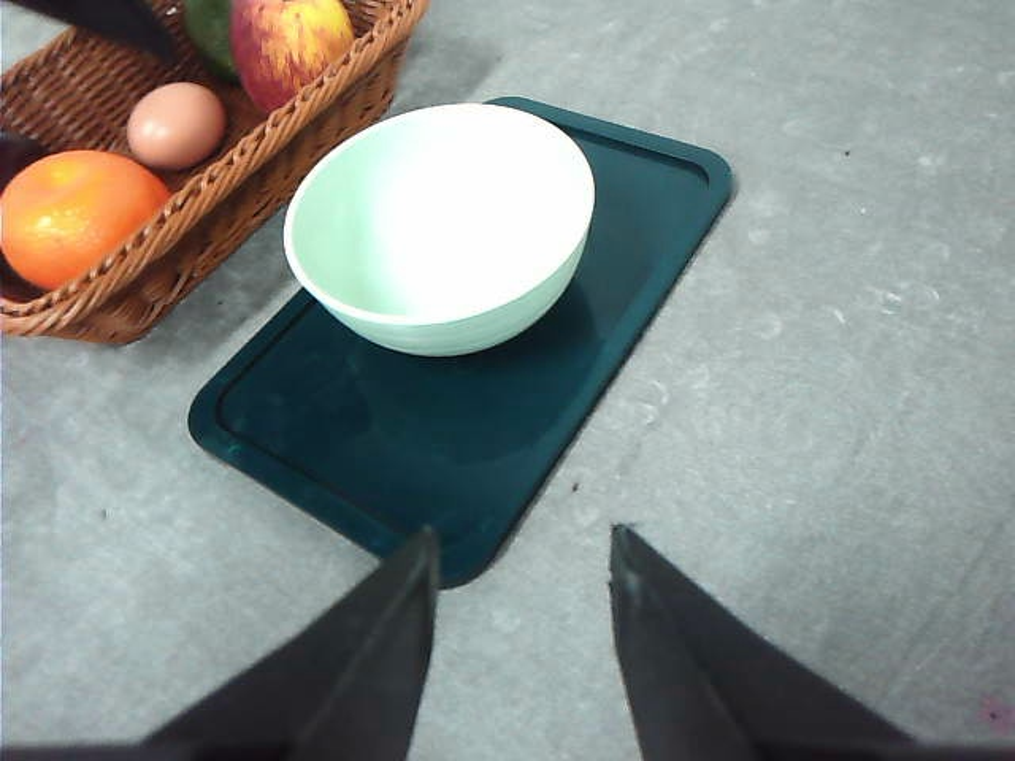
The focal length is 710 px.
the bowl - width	0.130 m
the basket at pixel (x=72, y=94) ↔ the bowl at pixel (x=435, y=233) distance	0.251 m
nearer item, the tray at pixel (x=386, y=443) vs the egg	The tray
